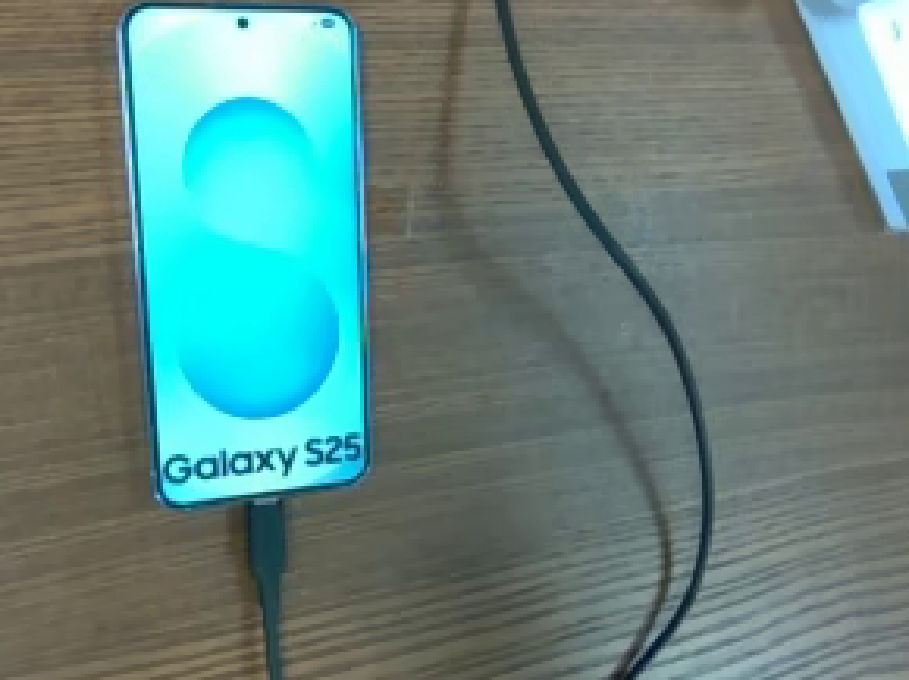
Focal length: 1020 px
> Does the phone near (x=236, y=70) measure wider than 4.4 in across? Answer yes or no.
No
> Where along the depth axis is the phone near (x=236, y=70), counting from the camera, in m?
0.293 m
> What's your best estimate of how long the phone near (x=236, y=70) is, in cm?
14.4 cm
